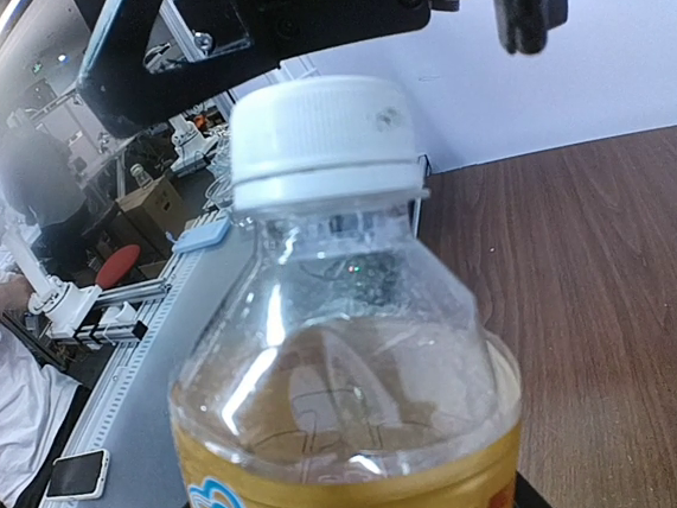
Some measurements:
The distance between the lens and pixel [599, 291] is 0.4 meters.
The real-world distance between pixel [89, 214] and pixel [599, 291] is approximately 2.7 meters.
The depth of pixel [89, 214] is 2.3 meters.
